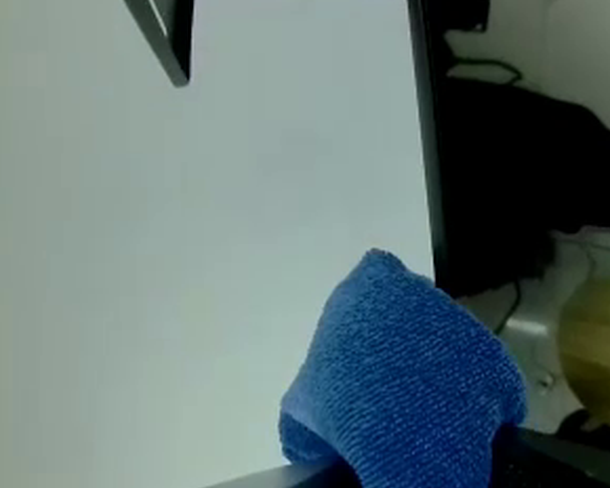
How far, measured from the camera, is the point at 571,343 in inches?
32.26

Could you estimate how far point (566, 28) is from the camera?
1194 mm

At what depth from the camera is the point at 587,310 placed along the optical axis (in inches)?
29.93

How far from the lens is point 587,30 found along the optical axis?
1.084 m
